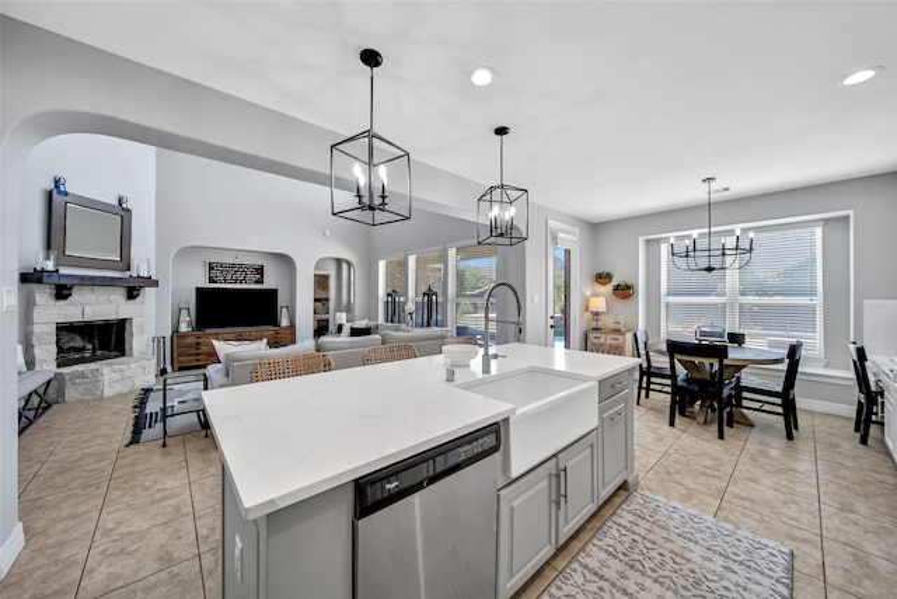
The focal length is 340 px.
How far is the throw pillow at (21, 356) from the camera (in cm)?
356.6
